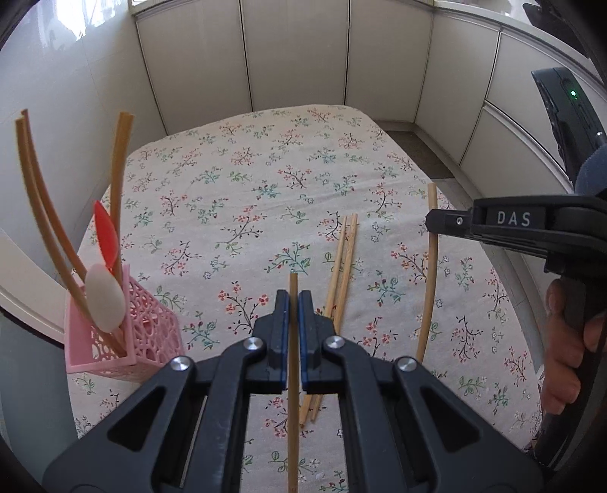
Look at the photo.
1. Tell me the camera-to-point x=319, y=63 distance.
70.4 cm
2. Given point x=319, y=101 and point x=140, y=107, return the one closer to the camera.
Point x=140, y=107
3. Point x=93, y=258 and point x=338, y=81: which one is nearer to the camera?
Point x=93, y=258
